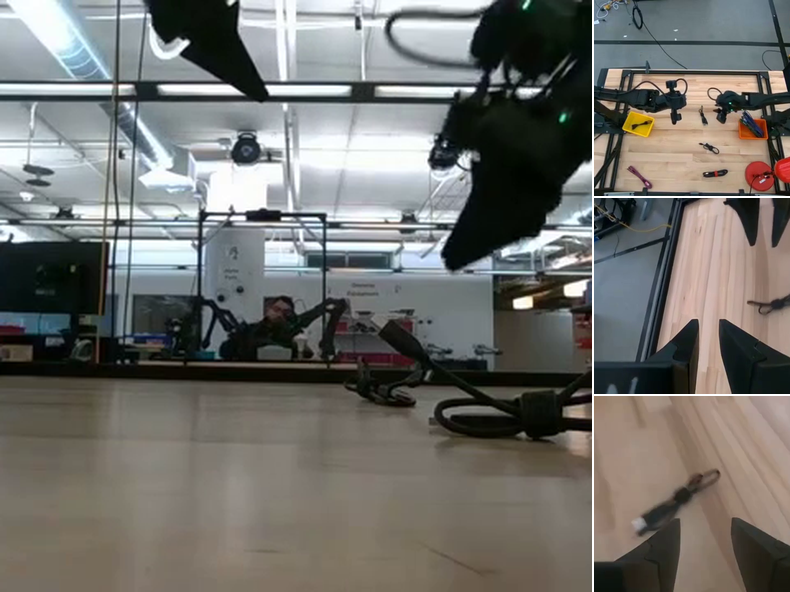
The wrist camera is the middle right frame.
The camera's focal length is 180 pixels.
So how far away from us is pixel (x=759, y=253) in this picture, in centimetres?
38.8 cm

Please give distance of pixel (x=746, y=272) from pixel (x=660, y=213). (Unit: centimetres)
236.1 cm

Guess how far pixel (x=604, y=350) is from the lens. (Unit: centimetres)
202.9 cm

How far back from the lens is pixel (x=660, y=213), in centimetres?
241.7 cm

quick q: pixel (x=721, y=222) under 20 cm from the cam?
no

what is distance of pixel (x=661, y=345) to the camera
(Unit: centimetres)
45.5 cm

